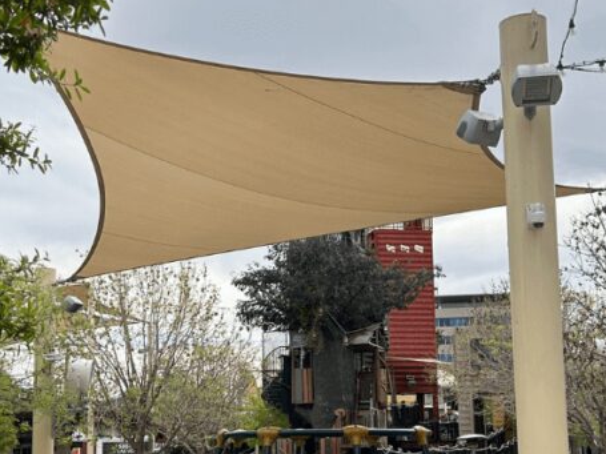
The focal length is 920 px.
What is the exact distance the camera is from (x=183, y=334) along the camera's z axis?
2276 cm

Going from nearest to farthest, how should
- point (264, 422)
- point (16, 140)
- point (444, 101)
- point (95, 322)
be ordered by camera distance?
1. point (16, 140)
2. point (444, 101)
3. point (95, 322)
4. point (264, 422)

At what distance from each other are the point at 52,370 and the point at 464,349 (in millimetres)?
22323

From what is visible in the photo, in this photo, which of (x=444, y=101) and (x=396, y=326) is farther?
(x=396, y=326)

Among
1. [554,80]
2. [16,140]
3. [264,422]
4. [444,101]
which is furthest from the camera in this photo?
[264,422]

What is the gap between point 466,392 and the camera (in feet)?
118

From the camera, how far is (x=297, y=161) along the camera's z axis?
1002cm

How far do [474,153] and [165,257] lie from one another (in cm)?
505

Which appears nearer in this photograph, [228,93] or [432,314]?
[228,93]

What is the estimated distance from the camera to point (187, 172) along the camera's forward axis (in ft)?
33.9

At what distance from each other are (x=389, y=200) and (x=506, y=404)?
19.1 meters

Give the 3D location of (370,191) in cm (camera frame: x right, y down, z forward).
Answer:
(79, -41, 1091)

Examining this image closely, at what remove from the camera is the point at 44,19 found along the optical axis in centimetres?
333

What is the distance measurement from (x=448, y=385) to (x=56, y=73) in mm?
51705

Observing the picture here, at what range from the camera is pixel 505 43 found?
22.3ft

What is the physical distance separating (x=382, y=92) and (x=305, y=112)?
0.82 meters

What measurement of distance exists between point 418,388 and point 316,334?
19272mm

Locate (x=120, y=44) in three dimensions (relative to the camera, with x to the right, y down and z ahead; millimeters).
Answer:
(-1555, -1540, 7983)

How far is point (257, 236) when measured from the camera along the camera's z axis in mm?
12453

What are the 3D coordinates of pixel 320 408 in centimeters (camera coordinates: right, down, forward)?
(44, 461, 2324)

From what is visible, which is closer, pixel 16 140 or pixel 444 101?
pixel 16 140

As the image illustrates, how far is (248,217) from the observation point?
11.6 m

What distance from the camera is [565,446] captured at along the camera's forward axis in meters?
6.03
